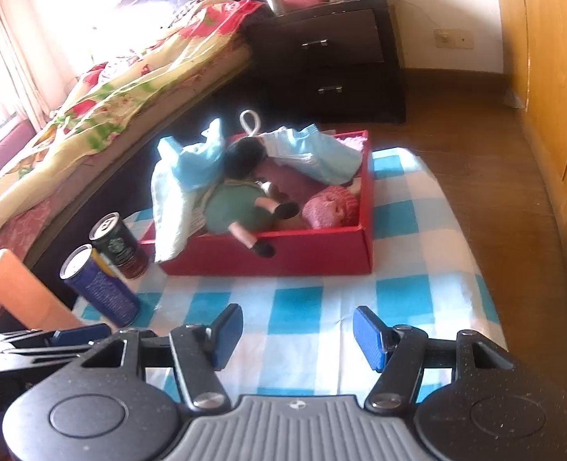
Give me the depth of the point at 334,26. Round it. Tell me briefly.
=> Seen from the camera, the point at 334,26 lies at a depth of 83 cm.
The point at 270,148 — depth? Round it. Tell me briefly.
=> The point at 270,148 sits 32 cm from the camera.
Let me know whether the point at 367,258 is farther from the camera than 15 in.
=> No.
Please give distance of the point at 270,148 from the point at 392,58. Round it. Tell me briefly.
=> A string stretched from the point at 270,148 to the point at 392,58 would measure 80 cm.
